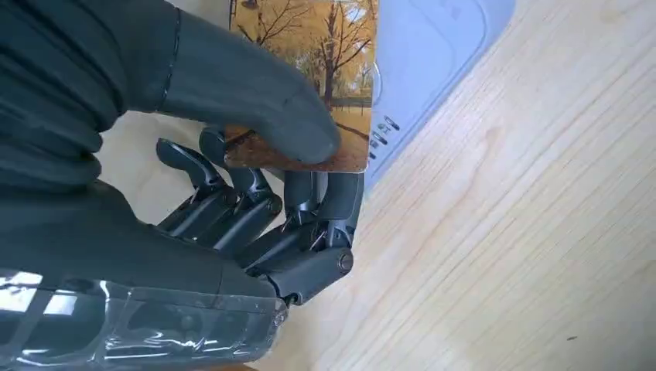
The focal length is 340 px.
### Where along the depth axis is the spot at pixel (182,186), counting from the camera?
218 mm

